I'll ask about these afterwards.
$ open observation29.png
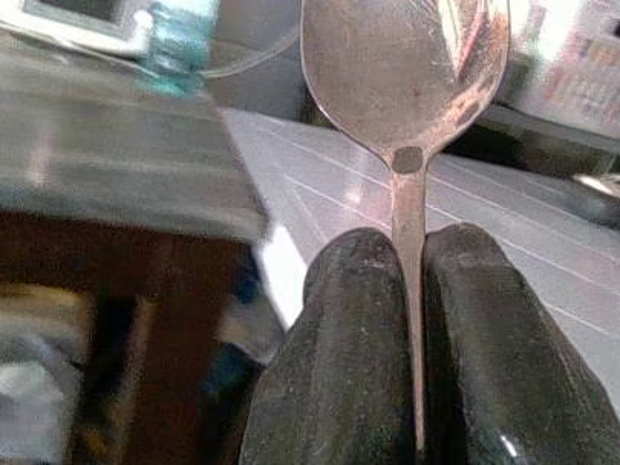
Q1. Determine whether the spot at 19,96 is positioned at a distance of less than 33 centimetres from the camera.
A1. nope

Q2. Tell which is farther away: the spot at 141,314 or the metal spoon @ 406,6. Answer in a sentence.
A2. Ranking the spot at 141,314 and the metal spoon @ 406,6 by depth, the farther comes out as the spot at 141,314.

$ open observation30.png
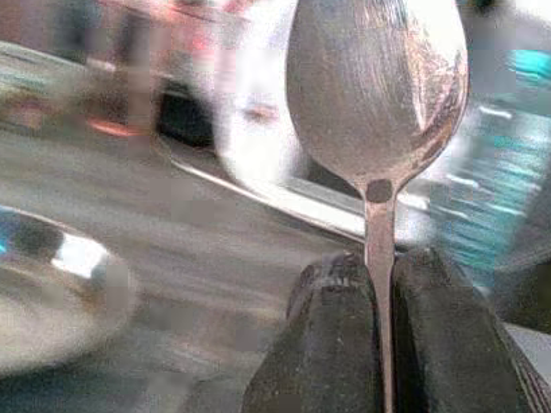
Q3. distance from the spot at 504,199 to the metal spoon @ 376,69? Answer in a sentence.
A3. Going straight from the spot at 504,199 to the metal spoon @ 376,69 covers 37.5 centimetres.

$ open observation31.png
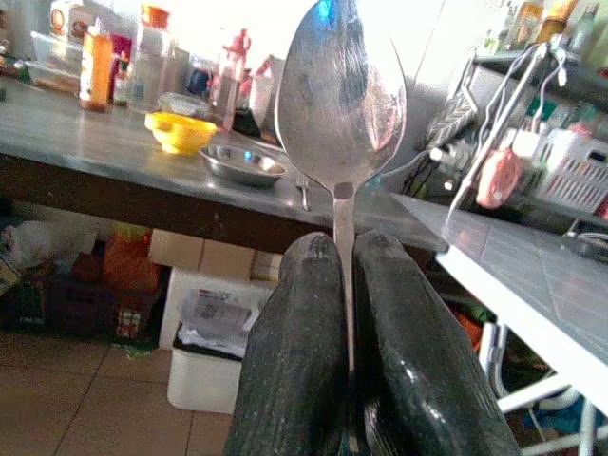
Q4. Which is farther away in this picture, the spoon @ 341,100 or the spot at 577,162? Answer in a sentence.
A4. Depth comparison of the spoon @ 341,100 and the spot at 577,162: the farther is the spot at 577,162.

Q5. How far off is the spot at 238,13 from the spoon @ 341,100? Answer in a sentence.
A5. The straight-line distance between the spoon @ 341,100 and the spot at 238,13 is 116.2 centimetres.

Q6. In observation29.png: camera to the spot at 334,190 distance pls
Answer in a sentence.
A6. The spot at 334,190 is at a depth of 56.4 centimetres.

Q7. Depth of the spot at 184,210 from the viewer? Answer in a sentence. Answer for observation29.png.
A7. Along the camera's viewing axis, the spot at 184,210 is 44.4 centimetres out.

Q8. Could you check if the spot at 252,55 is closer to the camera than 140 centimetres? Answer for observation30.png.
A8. yep

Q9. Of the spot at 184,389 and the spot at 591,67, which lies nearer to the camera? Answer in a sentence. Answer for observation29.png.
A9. Of the spot at 184,389 and the spot at 591,67, the one in front from the camera's view is the spot at 184,389.

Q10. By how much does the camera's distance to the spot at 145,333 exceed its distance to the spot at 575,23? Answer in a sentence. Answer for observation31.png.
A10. The spot at 145,333 is farther from the camera than the spot at 575,23 by 25.7 centimetres.

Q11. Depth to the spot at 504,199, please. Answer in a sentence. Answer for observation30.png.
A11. The spot at 504,199 is at a depth of 44.7 centimetres.

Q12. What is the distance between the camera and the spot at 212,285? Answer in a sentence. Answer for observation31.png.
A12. The spot at 212,285 is at a depth of 114.4 centimetres.

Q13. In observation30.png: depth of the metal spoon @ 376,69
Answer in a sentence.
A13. Along the camera's viewing axis, the metal spoon @ 376,69 is 11.5 centimetres out.

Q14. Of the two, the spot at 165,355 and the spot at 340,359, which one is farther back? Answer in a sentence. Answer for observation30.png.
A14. In terms of distance to the camera, between the spot at 165,355 and the spot at 340,359 the larger belongs to the spot at 165,355.

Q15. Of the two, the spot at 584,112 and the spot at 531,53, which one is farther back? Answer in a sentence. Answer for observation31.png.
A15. Between the spot at 584,112 and the spot at 531,53, the one lying at greater depth is the spot at 584,112.

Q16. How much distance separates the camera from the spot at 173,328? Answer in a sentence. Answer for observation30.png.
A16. The spot at 173,328 lies at roughly 32.2 centimetres from the camera.

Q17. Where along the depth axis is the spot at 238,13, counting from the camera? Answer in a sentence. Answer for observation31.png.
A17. The distance between the camera and the spot at 238,13 comes out to 111.4 centimetres.

